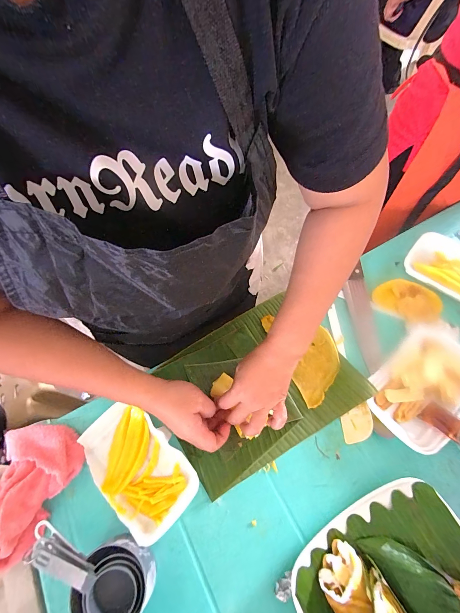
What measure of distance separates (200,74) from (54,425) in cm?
48.4

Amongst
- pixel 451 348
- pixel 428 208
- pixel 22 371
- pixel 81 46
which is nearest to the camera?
pixel 81 46

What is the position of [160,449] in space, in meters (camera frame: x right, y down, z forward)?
(-0.105, 0.218, 0.406)

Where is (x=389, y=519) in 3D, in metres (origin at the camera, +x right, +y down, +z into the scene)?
(0.216, 0.289, 0.356)

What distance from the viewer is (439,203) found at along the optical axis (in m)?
0.595

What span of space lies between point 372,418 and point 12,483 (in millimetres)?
522

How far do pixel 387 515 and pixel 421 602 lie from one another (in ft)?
0.273

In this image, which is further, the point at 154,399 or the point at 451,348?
the point at 451,348

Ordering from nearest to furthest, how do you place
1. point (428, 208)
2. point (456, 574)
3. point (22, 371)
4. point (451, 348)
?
point (22, 371), point (456, 574), point (451, 348), point (428, 208)

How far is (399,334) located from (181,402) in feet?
1.257

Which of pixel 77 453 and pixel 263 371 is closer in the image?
pixel 263 371

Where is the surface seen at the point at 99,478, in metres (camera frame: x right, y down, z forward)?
(-0.188, 0.249, 0.384)

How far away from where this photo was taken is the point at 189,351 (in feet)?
1.568

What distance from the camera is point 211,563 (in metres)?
0.352

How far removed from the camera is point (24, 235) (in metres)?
0.168

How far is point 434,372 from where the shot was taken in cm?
43.1

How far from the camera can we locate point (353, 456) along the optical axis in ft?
1.302

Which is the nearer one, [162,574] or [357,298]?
[162,574]

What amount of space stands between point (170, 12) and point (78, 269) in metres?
0.151

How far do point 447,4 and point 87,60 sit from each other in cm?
202.2

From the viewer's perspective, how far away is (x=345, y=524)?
0.357m

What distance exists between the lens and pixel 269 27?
0.516 ft

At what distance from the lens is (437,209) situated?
0.603 m
